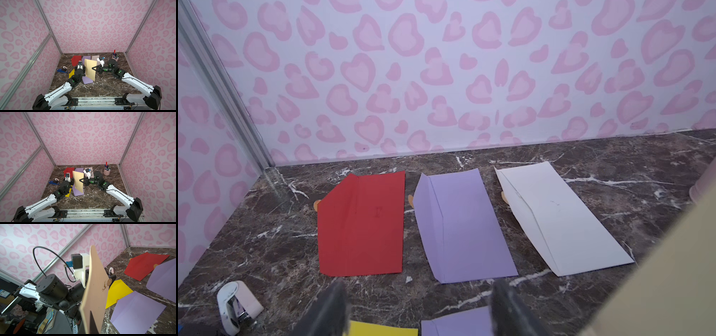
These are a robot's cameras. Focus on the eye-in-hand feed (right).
Operator: Answer this for the image: the spot at (487,242) closer to the camera than the spot at (272,196)? Yes or no?
Robot: Yes.
Operator: What is the Euclidean distance between the red envelope seen at (362,226) and the spot at (552,213)? Reply in plain English.
Robot: The estimated distance from the spot at (552,213) to the red envelope seen at (362,226) is 33.3 centimetres.
Operator: Relative to the camera, is the spot at (552,213) farther off than the spot at (501,133)? Yes or no?
Robot: No.
Operator: please estimate depth for the red envelope seen at (362,226)
Reply in plain English.
Robot: The camera is separated from the red envelope seen at (362,226) by 41.7 centimetres.
Operator: Give the depth of the spot at (667,80) relative to the camera. Reply in plain English.
Robot: From the lens, the spot at (667,80) is about 56.3 centimetres away.
Operator: i need the depth for the spot at (530,316)
Reply in plain English.
Robot: The range from the camera to the spot at (530,316) is 8.0 centimetres.
